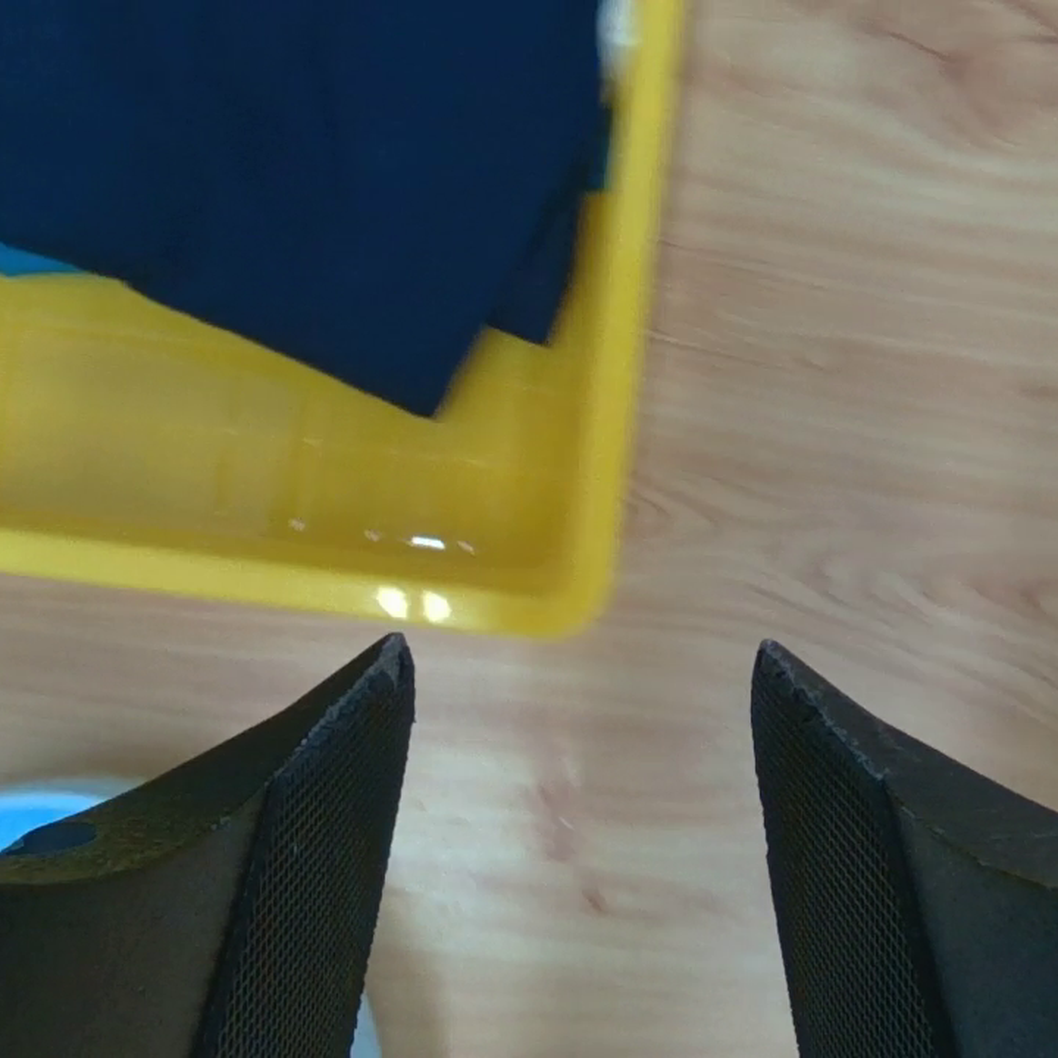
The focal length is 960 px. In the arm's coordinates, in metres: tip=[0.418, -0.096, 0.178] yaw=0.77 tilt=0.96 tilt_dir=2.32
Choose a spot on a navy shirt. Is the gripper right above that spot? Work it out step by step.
Navy shirt: pixel (203, 155)
Where the gripper would land: (571, 640)
Gap right in the picture ≈ -0.105 m
Gap up in the picture ≈ 0.135 m
Picture right, in the arm's axes = (cos(yaw), sin(yaw)) = (cos(0.77), sin(0.77)) = (0.718, 0.696)
Picture up, in the arm's axes = (-sin(yaw), cos(yaw)) = (-0.696, 0.718)
Move = gap right × picture right + gap up × picture up = -0.105 × (0.718, 0.696) + 0.135 × (-0.696, 0.718) = (-0.169, 0.024) m
Goal = tip + move = (0.418, -0.096) + (-0.169, 0.024) = (0.249, -0.072) m
Distance to move = √((-0.169)² + 0.024²) = 0.171 m
Lined up (within 0.02 m)? 0.171 ≥ 0.02, so no
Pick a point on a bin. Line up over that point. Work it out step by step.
Bin: pixel (140, 541)
Where the gripper would land: (571, 640)
Gap right in the picture ≈ -0.124 m
Gap up in the picture ≈ 0.028 m
Picture right, in the arm's axes = (cos(yaw), sin(yaw)) = (cos(0.77), sin(0.77)) = (0.718, 0.696)
Picture up, in the arm's axes = (-sin(yaw), cos(yaw)) = (-0.696, 0.718)
Move = gap right × picture right + gap up × picture up = -0.124 × (0.718, 0.696) + 0.028 × (-0.696, 0.718) = (-0.109, -0.066) m
Goal = tip + move = (0.418, -0.096) + (-0.109, -0.066) = (0.309, -0.162) m
Distance to move = √((-0.109)² + (-0.066)²) = 0.127 m
Lined up before the move (within 0.02 m)? 0.127 ≥ 0.02, so no
